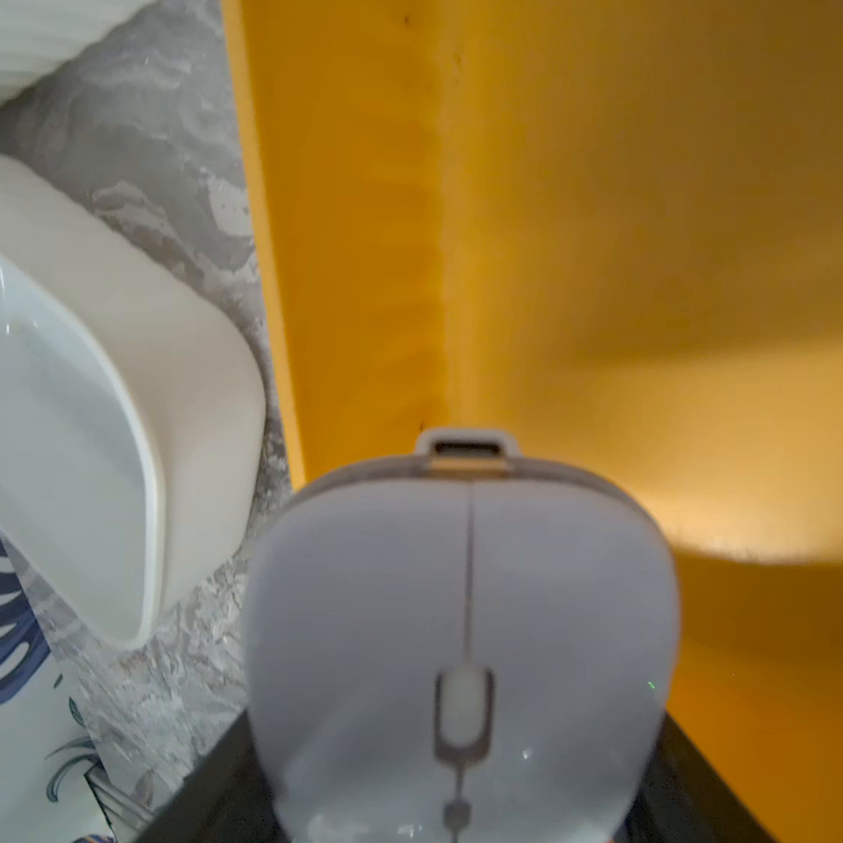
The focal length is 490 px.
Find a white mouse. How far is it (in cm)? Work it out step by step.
Location: (460, 611)
Edge pixels: (245, 647), (675, 647)
Apparent size = 675 − 245 = 430 px
True size ≈ 5.6 cm
Distance from the camera = focal length × true size ÷ apparent size = 490 × 5.6 ÷ 430 = 6.4 cm
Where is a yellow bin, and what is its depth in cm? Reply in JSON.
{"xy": [769, 241], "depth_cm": 12.1}
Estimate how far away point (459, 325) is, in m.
0.168
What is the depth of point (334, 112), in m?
0.120
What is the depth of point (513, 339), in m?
0.160
